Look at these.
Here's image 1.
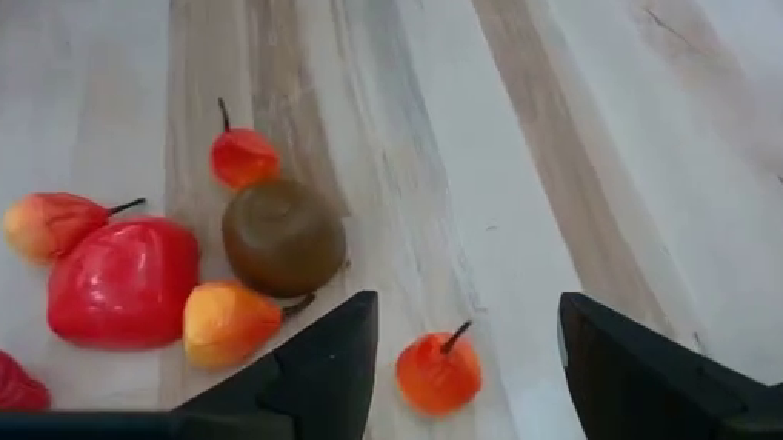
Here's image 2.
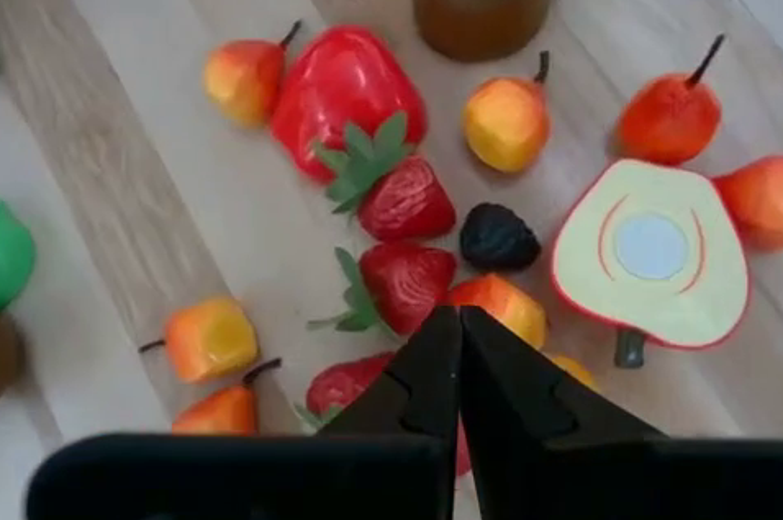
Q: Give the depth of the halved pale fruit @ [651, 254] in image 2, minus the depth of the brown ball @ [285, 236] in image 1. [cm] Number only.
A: -4
